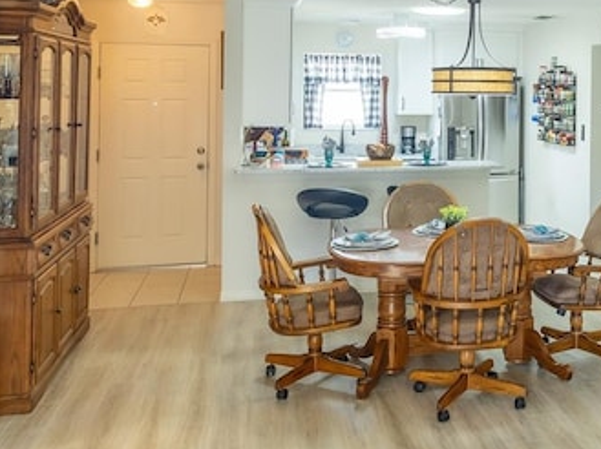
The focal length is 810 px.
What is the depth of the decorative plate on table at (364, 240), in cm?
462.9
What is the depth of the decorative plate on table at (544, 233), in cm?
482.0
